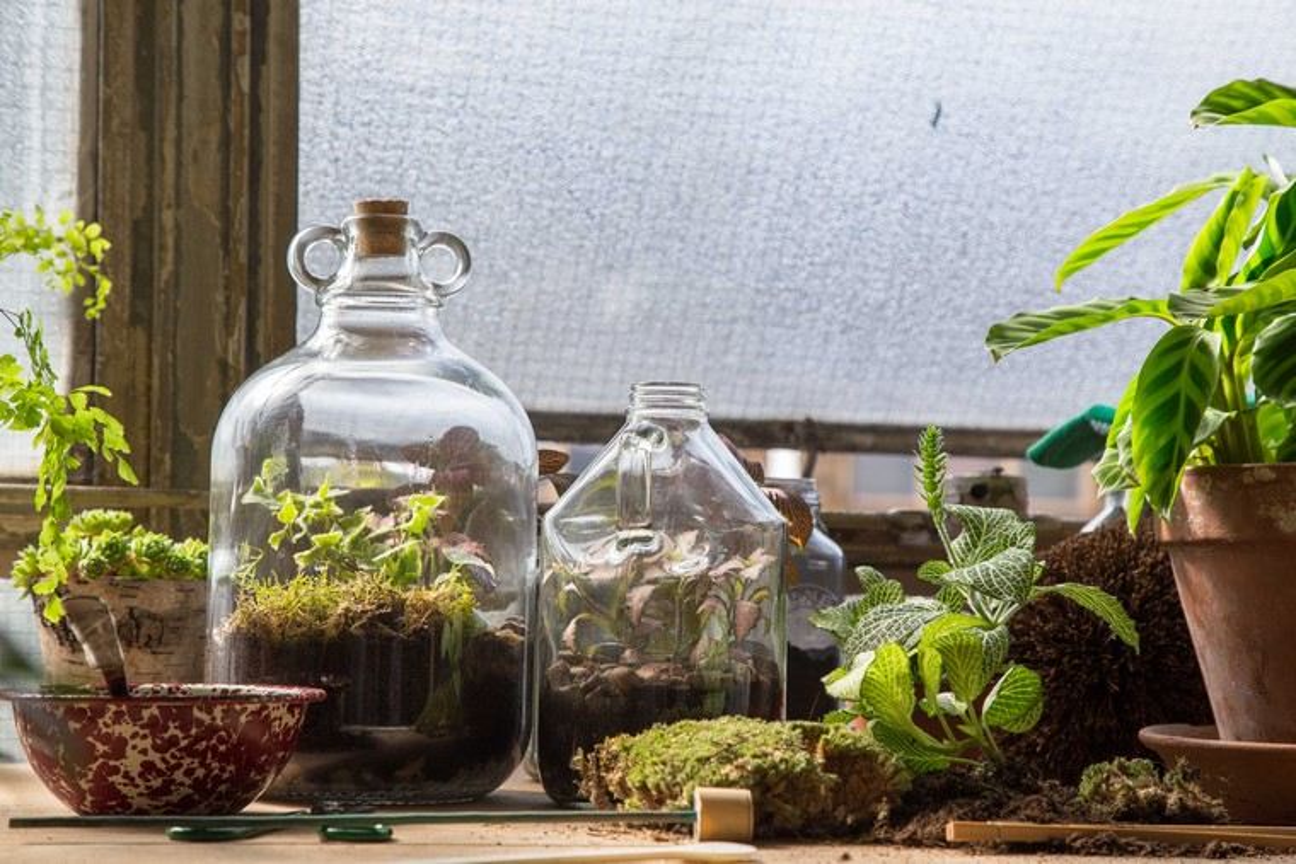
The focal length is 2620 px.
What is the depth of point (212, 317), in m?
1.904
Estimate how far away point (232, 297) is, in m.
1.909
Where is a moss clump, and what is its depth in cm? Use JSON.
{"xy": [754, 762], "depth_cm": 128.3}
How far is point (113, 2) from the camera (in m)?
1.870
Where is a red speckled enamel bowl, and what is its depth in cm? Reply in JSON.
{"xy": [161, 745], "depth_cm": 125.9}
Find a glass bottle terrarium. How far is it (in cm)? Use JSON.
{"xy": [377, 529], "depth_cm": 145.1}
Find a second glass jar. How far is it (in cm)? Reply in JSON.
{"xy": [655, 588], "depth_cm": 142.2}
